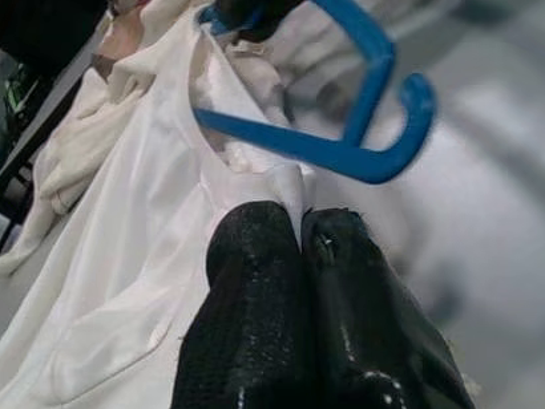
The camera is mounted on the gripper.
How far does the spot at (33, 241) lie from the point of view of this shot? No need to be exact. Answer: That's 0.58 m.
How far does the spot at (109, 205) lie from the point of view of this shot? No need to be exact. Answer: That's 0.27 m.
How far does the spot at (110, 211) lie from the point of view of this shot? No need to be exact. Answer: That's 0.27 m.
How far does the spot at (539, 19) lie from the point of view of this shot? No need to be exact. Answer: That's 0.16 m.
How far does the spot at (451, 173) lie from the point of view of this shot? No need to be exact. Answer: That's 0.16 m.
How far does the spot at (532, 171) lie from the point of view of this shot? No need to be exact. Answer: That's 0.14 m.
